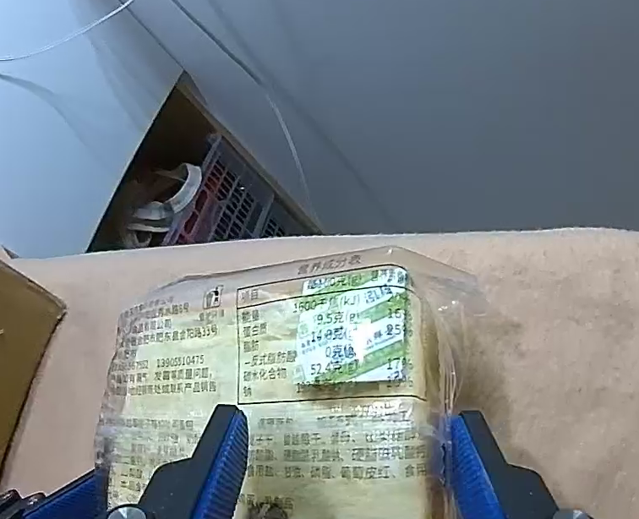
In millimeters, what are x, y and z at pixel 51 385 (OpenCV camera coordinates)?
(-150, 68, 257)

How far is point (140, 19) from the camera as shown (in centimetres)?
64.3

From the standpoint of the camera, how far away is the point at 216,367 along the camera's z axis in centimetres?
13.8

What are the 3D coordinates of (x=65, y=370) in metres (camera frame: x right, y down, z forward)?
(-0.139, 0.059, 0.256)

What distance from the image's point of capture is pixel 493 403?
13.7 centimetres

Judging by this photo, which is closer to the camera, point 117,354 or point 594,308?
point 594,308

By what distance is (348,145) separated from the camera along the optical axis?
768mm

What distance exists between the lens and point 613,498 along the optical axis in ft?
0.35

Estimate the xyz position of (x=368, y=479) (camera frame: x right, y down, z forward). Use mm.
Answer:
(11, 48, 106)

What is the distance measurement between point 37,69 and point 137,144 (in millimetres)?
176

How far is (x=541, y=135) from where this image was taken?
0.61 m

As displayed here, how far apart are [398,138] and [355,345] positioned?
63.5 cm

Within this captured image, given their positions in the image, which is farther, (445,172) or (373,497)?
(445,172)

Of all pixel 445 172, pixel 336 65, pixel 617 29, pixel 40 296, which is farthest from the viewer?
pixel 445 172

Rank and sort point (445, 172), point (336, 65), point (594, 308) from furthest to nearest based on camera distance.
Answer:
point (445, 172)
point (336, 65)
point (594, 308)

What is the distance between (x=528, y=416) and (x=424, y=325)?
0.05 metres

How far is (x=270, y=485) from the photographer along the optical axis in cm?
11.7

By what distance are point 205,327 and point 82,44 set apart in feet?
1.94

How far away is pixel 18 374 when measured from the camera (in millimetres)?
258

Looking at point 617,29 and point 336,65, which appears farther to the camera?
point 336,65

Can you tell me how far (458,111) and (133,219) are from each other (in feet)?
1.61

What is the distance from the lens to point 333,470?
111mm
